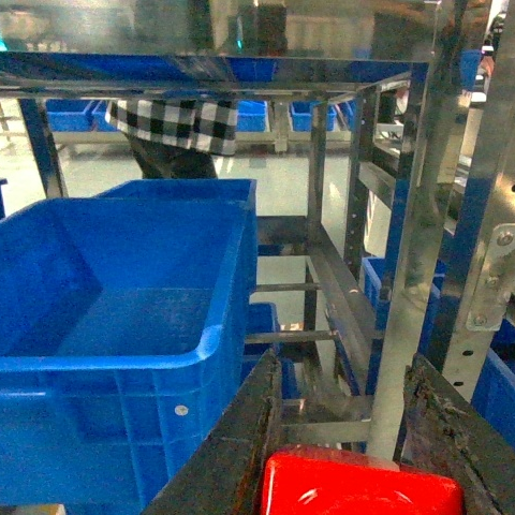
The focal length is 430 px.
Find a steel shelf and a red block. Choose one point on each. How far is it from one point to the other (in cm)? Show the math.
Steel shelf: at (510, 161), depth ~ 36.0 cm
Red block: at (357, 485), depth ~ 6.8 cm
Difference across the image ~ 20.7 cm
Depth difference = 36.0 - 6.8 = 29.2 cm
Straight-line distance = sqrt(difference across the image**2 + depth difference**2) = sqrt(20.7**2 + 29.2**2) = 35.8 cm
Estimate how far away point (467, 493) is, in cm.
6.8
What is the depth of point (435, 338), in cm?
50.0
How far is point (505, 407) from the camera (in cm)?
57.5
